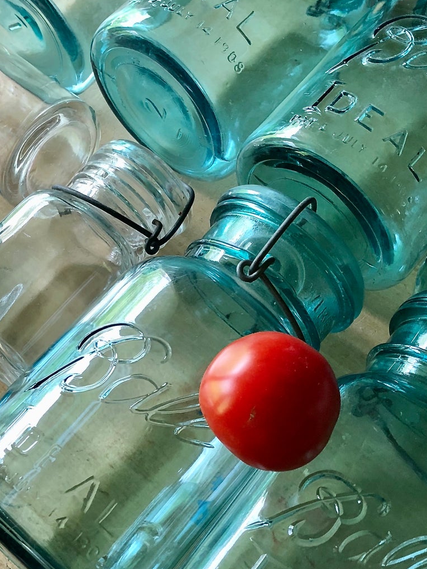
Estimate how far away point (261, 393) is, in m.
0.380
